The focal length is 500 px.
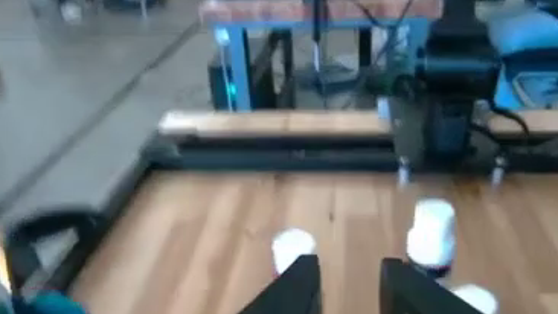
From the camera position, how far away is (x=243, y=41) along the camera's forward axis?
5.353 ft

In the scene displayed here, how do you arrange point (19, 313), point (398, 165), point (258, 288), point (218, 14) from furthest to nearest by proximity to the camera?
point (218, 14), point (398, 165), point (258, 288), point (19, 313)

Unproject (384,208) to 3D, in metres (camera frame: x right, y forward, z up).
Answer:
(0.114, 0.523, -0.055)

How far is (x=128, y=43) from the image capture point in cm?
485.8

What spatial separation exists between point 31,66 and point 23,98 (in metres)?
0.75

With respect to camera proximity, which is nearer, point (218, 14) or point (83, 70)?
point (218, 14)

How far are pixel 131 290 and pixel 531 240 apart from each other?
1.234 feet

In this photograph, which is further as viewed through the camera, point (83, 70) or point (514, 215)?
point (83, 70)

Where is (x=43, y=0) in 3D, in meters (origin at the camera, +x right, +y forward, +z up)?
(-2.434, 5.415, 1.608)

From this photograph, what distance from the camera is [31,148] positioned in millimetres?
2899

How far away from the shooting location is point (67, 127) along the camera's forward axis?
3139 millimetres

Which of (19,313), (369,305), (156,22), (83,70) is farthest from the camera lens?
(156,22)

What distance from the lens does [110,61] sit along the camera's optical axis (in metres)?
4.32

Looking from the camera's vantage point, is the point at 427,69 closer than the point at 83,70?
Yes

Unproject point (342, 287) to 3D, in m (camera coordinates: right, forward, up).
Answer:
(0.055, 0.421, -0.114)

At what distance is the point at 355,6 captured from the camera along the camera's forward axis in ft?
4.93

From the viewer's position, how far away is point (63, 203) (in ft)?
7.58

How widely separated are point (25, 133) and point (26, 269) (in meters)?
2.96

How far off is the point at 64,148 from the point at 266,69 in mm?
1385

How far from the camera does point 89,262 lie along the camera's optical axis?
479 mm

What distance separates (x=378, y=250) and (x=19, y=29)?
5715 millimetres

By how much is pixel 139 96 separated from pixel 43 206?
1.38 meters

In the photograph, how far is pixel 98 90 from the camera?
12.187ft
